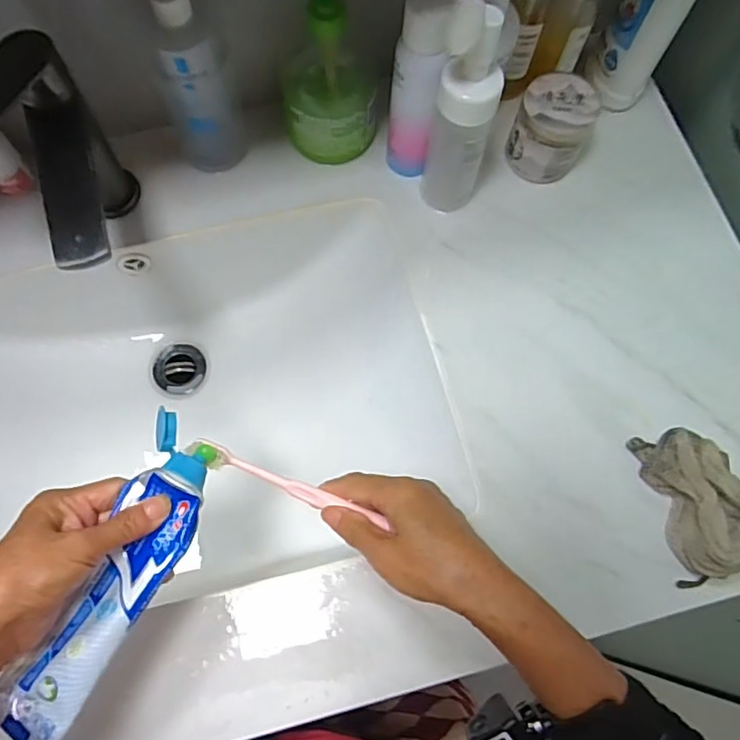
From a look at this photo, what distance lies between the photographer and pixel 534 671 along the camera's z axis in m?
0.29

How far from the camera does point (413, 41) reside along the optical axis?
1.435 feet

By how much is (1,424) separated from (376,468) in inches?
14.31

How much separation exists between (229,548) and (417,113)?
0.42m

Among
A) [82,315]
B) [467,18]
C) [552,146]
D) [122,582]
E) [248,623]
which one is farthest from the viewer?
[82,315]

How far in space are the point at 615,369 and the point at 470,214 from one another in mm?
189

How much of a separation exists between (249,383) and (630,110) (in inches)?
18.46

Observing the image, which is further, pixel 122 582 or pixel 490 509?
pixel 490 509

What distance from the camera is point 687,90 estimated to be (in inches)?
22.95

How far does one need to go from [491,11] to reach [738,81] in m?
0.29

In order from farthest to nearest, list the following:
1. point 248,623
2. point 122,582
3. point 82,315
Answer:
point 82,315 → point 248,623 → point 122,582

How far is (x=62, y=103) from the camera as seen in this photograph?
16.39 inches

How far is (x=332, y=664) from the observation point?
1.362 ft

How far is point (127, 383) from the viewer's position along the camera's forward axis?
0.61 m

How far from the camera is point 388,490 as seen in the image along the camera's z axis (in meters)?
0.35

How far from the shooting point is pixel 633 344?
0.51 metres

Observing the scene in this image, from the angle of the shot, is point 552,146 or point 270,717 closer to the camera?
point 270,717

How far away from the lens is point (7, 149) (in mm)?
507

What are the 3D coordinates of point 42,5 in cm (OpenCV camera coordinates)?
(-27.4, -30.3, 48.7)

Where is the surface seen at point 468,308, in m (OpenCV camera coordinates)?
(0.086, -0.053, 0.516)

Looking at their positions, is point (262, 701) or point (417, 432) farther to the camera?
point (417, 432)

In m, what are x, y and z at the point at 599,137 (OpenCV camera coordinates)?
(0.218, -0.221, 0.575)

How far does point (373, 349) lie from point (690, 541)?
30.1cm
